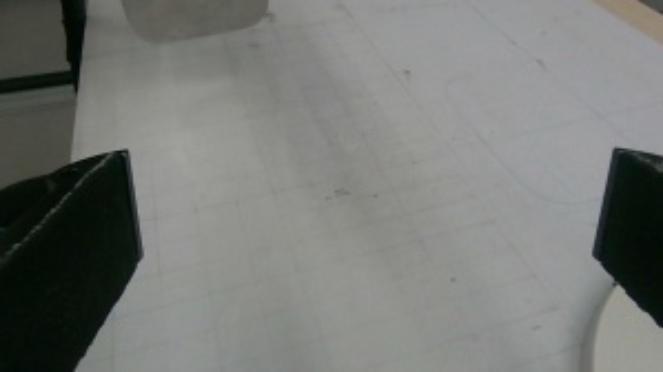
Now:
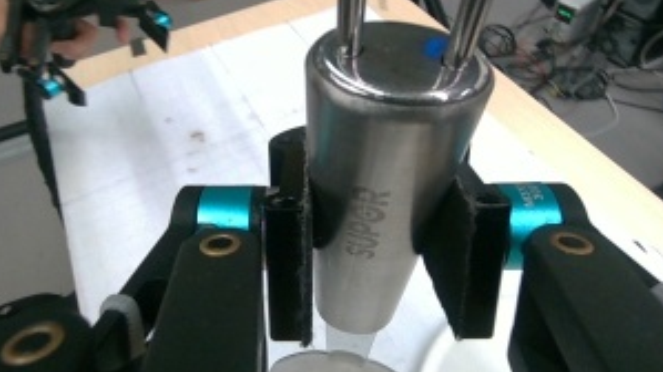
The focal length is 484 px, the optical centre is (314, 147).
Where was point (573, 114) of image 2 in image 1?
out of view
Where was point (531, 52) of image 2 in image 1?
hidden
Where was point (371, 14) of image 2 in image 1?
out of view
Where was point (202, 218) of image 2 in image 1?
moved
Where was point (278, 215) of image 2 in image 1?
moved
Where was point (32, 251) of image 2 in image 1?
hidden
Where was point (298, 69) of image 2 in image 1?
out of view
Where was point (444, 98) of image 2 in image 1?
out of view
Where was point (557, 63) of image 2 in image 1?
out of view
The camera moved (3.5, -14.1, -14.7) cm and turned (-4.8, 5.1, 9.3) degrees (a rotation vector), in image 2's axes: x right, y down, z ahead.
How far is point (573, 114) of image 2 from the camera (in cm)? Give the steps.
In image 1: out of view, so can't triangulate
Depth: about 152.8 cm
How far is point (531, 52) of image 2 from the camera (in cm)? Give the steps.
In image 1: hidden, so can't triangulate
Depth: about 169.4 cm
